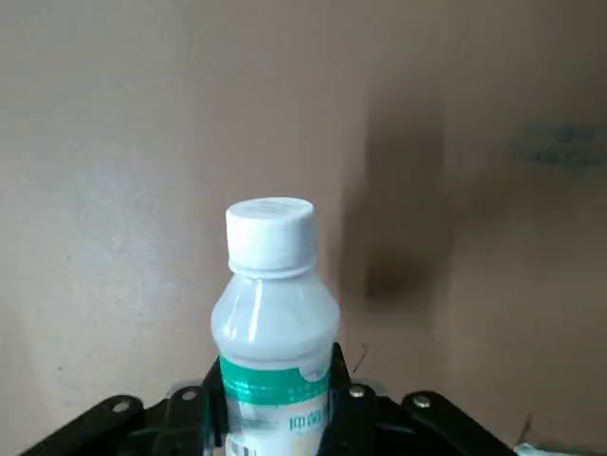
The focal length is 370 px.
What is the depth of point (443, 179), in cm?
17.7
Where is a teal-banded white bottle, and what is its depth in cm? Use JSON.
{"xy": [275, 320], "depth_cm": 11.0}
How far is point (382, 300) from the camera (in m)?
0.200
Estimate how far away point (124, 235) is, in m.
0.203
